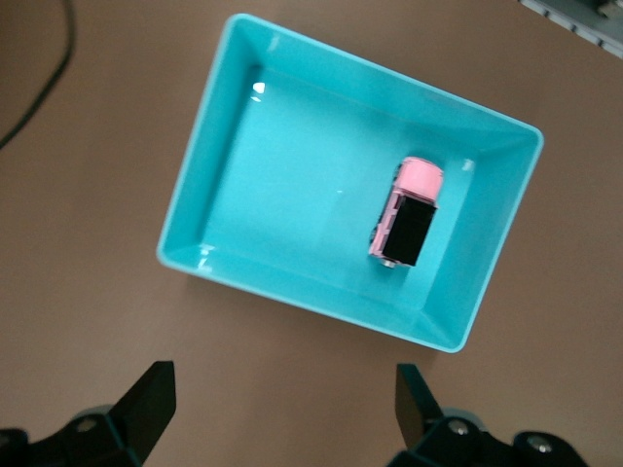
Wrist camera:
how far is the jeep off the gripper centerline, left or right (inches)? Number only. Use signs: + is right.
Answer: 5
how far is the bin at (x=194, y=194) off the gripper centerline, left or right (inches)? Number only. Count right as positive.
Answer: -4
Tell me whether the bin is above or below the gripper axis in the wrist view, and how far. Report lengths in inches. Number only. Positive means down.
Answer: -3
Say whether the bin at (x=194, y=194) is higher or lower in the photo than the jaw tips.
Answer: higher
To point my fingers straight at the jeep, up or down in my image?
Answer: up
